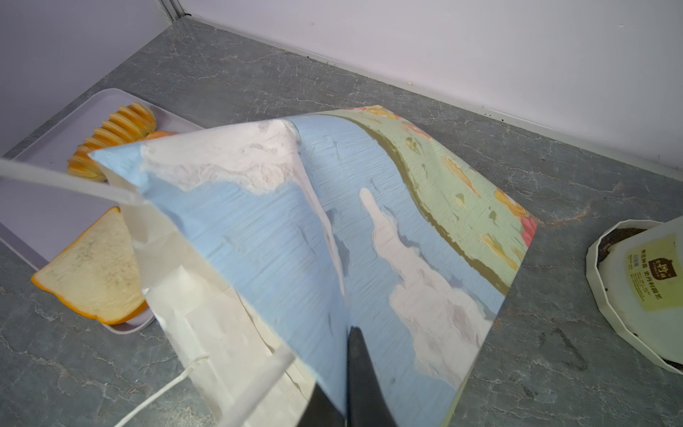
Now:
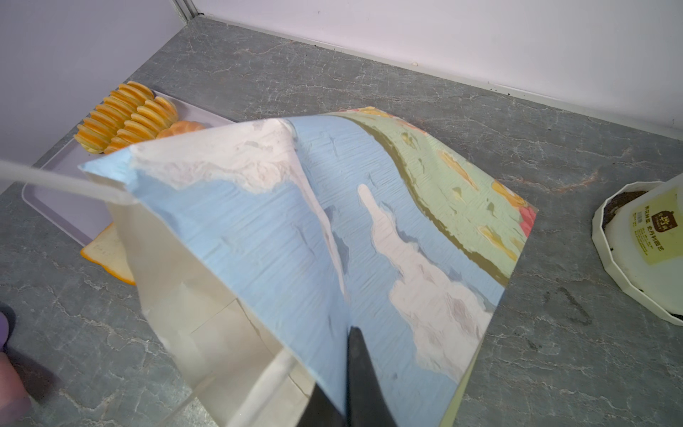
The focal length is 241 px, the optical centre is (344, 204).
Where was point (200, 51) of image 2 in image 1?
[185, 54]
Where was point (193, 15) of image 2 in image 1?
[179, 15]
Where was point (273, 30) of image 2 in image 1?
[264, 37]
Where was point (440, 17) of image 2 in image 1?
[438, 39]
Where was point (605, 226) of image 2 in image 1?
[599, 264]
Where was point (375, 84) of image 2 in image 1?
[369, 102]
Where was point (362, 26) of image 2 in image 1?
[357, 41]
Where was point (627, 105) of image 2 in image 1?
[617, 139]
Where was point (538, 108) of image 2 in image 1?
[531, 137]
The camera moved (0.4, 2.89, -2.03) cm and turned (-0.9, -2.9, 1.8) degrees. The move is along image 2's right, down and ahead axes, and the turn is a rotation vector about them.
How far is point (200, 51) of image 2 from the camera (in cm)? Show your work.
In image 1: (185, 54)
Lens distortion: small, but non-square pixels can throw off triangulation
Estimated depth ≈ 55.0 cm
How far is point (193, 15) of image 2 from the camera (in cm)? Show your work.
In image 1: (179, 15)
Lens distortion: small, but non-square pixels can throw off triangulation
Estimated depth ≈ 62.8 cm
